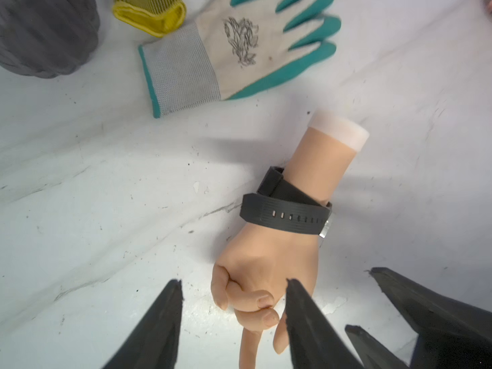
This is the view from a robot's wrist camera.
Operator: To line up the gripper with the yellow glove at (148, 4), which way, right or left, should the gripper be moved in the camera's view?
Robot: Left.
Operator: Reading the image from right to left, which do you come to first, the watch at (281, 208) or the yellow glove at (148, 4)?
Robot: The watch.
